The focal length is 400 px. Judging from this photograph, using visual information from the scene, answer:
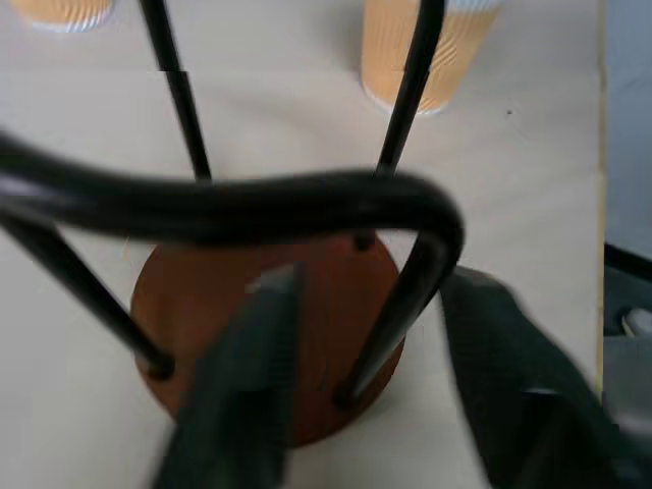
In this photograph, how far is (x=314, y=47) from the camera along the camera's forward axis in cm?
25.5

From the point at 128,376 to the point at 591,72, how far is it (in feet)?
1.062

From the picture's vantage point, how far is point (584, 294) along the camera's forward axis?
181mm

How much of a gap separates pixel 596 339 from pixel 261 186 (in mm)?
181

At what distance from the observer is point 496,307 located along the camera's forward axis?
0.076 m

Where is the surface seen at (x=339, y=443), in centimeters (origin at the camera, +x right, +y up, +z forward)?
(0.5, -6.6, 13.3)

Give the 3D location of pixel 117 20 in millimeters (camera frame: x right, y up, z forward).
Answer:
(-135, 146, 256)

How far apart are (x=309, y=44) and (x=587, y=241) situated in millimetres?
199

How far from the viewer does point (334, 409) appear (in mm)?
133

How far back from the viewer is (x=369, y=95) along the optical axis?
0.775ft

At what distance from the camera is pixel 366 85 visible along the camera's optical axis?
0.764 feet

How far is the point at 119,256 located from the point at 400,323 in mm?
140

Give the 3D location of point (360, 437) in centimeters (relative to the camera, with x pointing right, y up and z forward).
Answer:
(1.1, -6.4, 13.3)

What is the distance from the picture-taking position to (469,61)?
202 mm

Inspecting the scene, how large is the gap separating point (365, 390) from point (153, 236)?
0.345 ft

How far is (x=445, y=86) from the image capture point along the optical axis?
0.699 feet

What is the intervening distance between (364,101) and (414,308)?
0.614 feet

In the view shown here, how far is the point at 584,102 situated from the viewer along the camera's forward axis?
250mm
